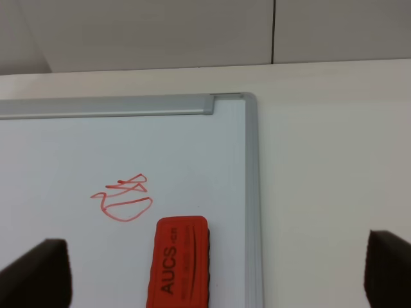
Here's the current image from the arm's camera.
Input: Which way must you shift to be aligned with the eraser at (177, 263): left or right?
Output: Left.
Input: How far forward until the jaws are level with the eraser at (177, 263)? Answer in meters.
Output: Roughly 0.218 m.
